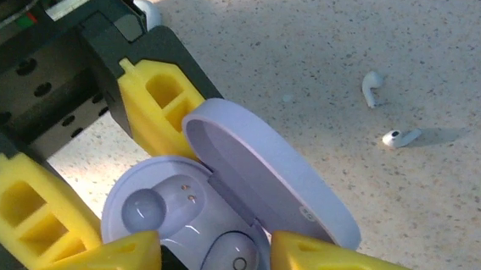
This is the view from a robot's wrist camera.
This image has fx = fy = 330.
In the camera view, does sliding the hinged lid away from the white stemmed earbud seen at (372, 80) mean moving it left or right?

left

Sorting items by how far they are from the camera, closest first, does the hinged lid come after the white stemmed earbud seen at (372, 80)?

no

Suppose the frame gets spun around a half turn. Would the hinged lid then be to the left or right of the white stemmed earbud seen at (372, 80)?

right

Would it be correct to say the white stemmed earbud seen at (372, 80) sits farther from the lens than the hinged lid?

yes

